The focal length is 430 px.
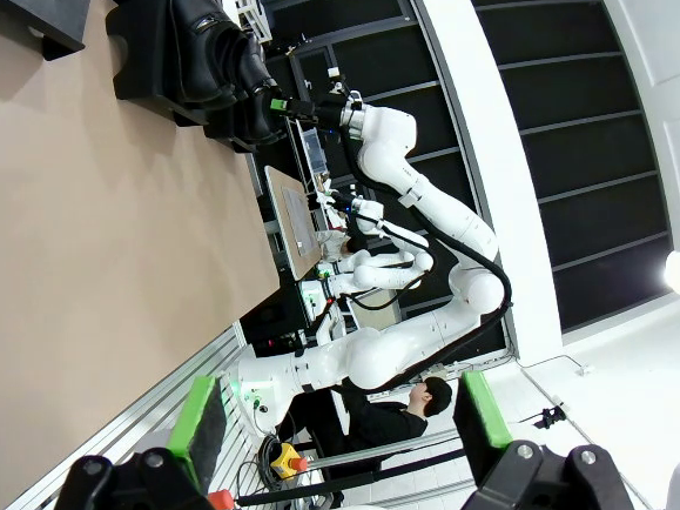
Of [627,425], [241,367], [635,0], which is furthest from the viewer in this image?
[635,0]

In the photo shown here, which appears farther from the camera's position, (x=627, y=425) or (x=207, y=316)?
(x=627, y=425)

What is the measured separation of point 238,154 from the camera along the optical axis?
1.17 m

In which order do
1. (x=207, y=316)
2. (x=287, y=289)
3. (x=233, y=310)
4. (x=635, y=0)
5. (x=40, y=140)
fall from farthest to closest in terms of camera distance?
(x=635, y=0)
(x=287, y=289)
(x=233, y=310)
(x=207, y=316)
(x=40, y=140)

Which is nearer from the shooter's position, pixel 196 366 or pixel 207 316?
pixel 207 316

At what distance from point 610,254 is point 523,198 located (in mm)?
1639

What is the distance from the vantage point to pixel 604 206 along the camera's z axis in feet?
16.02

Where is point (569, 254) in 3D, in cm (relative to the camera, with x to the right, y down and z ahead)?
(295.4, -2.0, 494.2)

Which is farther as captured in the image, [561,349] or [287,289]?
[561,349]

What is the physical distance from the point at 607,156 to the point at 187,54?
5814 millimetres

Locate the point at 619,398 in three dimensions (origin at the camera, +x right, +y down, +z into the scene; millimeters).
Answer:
(2774, 1413, 3402)

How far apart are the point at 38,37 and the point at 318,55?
5.34m

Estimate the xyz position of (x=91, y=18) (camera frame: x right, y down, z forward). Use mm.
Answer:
(-363, -347, 476)

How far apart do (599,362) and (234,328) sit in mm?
4678

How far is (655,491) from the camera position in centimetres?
209.1

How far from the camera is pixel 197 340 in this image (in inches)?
24.58

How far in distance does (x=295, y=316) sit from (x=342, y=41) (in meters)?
4.18

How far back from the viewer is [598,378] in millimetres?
3927

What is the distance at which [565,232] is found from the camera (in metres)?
4.91

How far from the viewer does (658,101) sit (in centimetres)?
440.9

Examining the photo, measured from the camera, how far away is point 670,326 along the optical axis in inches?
166.18

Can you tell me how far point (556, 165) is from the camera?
15.836 feet

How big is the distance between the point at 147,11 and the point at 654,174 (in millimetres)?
6519
